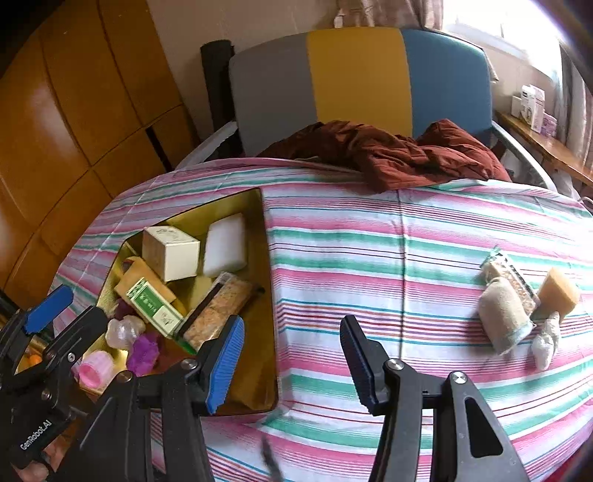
Compute the depth of the brown cloth at [386, 152] in camera coordinates. around 31.0 cm
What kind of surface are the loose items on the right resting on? A striped tablecloth
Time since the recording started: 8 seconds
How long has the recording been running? The recording has been running for 8 seconds.
Please report the distance between the lens and the spot at pixel [175, 149]. around 110.3 cm
Which one is deeper in the image, the spot at pixel [148, 235] or the spot at pixel [309, 69]? the spot at pixel [309, 69]
I want the one farther from the camera, the spot at pixel [107, 209] or the spot at pixel [225, 229]. the spot at pixel [107, 209]
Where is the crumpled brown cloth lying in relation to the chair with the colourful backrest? The brown cloth is lying in front of the chair's backrest, at the far edge of the table.
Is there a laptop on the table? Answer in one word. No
